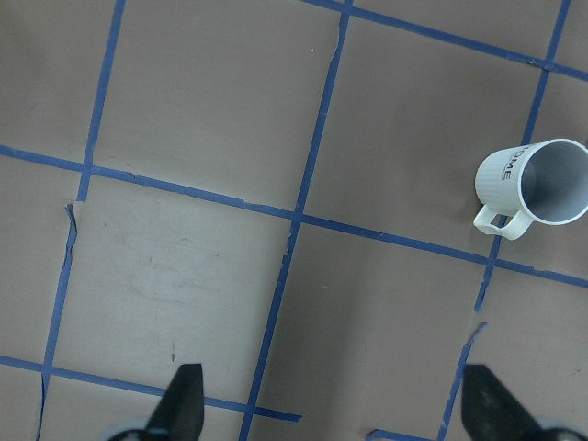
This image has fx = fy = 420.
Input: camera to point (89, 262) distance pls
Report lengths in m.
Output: 0.48 m or so.
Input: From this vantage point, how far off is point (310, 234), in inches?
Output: Somewhere near 19 in.
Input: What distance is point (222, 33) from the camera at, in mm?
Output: I'd estimate 467 mm.
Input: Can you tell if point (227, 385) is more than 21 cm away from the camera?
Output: Yes
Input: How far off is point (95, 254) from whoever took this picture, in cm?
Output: Estimated at 48 cm.
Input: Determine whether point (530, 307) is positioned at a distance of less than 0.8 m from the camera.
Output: Yes
